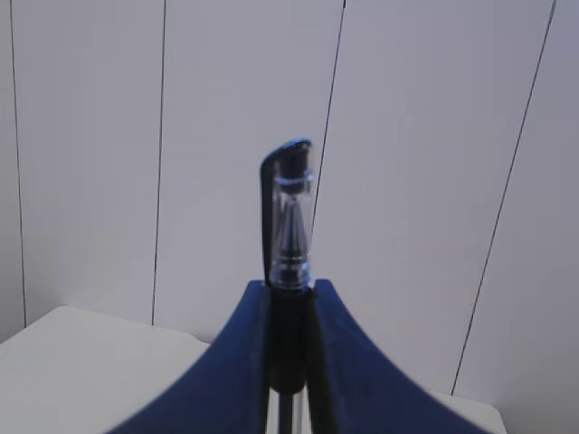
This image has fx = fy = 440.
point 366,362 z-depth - 3.1 in
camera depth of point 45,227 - 49.7 in
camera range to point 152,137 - 42.5 in
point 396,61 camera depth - 34.8 in
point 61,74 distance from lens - 42.9 in
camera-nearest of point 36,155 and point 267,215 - point 267,215
